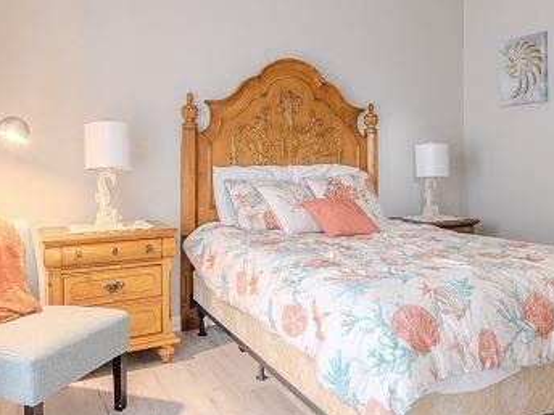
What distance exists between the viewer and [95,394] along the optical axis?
2649 mm

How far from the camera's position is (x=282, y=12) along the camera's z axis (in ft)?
12.6

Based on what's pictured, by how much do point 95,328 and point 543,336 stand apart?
68.5 inches

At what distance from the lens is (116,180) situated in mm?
3369

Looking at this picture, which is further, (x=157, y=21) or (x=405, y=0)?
(x=405, y=0)

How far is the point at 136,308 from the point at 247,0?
2.29 metres

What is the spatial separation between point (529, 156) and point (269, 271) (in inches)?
115

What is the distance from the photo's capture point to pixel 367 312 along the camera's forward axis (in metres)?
1.71

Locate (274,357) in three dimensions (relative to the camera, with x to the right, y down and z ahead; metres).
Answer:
(-0.01, 0.66, 2.40)

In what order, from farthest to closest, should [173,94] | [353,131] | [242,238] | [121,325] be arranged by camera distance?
[353,131] → [173,94] → [242,238] → [121,325]

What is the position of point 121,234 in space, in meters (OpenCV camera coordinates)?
(-0.85, 0.14, 2.85)

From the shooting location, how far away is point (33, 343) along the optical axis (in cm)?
199

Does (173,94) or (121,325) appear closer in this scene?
(121,325)

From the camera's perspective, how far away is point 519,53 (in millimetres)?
4212

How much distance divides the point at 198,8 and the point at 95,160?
4.45ft

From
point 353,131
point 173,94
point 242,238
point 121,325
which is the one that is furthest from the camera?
point 353,131

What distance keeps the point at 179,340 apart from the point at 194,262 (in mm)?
478

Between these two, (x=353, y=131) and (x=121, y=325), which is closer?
(x=121, y=325)

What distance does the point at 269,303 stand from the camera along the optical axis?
2254 millimetres

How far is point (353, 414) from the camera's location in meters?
1.79

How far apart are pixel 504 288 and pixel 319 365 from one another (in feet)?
2.40

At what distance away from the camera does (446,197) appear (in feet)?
15.6

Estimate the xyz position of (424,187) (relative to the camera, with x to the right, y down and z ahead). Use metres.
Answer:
(1.28, -0.18, 4.50)
